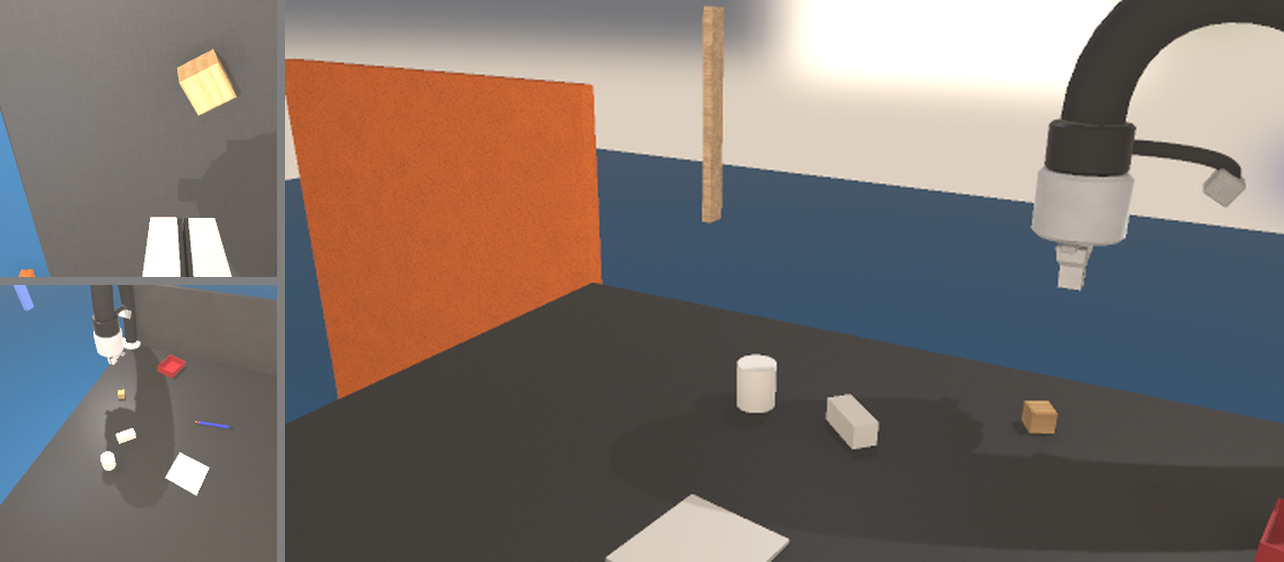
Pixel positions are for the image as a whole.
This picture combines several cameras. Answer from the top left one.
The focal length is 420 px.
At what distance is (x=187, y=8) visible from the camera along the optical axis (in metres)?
0.241

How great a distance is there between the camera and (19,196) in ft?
4.027

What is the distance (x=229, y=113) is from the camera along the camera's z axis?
0.277 meters

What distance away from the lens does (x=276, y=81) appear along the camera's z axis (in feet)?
0.866

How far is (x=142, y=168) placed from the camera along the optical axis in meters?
0.302

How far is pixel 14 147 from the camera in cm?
29.6

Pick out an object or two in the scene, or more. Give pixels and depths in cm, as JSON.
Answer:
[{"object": "cube", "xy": [205, 82], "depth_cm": 23.9}]
